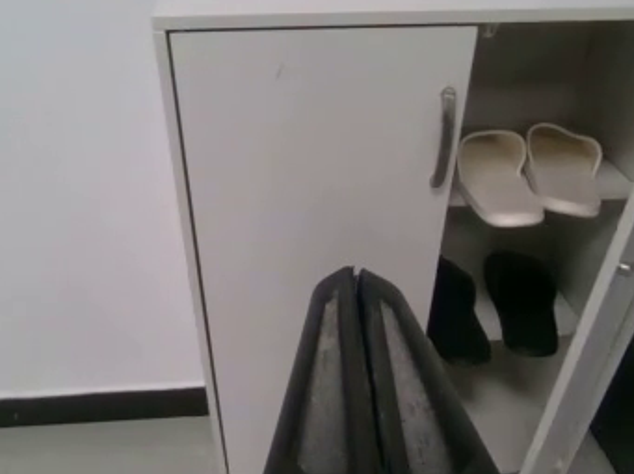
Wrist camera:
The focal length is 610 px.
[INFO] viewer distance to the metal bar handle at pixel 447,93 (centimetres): 48.7
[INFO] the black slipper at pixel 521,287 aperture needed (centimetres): 7.3
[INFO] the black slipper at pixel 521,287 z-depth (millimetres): 815
